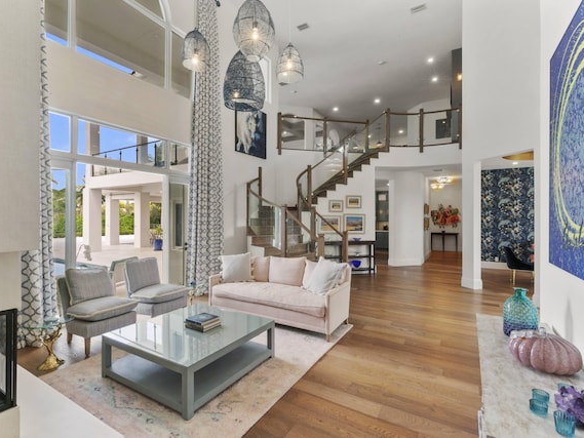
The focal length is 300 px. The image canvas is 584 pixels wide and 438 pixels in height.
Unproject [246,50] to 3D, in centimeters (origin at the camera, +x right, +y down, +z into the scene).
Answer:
(-43, -158, 281)

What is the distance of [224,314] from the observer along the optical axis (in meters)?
3.22

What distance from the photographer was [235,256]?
456 centimetres

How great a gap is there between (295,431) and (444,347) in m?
2.14

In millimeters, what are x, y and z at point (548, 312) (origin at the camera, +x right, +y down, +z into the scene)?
(1557, 568, 1883)

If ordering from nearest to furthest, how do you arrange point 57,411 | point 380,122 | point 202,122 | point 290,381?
point 57,411 → point 290,381 → point 202,122 → point 380,122

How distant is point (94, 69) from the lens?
13.0 feet

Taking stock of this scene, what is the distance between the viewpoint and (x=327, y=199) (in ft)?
25.8

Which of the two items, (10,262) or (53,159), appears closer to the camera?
(10,262)

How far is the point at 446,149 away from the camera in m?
7.52

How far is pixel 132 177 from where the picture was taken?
612 cm

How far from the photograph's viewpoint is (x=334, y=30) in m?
7.04

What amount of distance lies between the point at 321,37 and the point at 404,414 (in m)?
7.76

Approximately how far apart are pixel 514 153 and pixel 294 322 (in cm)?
457

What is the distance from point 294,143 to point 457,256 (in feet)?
22.0

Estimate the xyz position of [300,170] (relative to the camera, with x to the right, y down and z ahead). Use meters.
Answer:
(0.21, -1.31, 8.18)

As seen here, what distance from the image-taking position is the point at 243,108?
335cm

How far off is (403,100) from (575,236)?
11.4 metres

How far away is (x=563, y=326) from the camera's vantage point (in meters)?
1.58

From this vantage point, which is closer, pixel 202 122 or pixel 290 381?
pixel 290 381

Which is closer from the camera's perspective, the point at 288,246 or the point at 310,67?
the point at 288,246

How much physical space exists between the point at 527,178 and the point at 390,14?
5.19 m

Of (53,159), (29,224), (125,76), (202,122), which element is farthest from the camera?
(202,122)
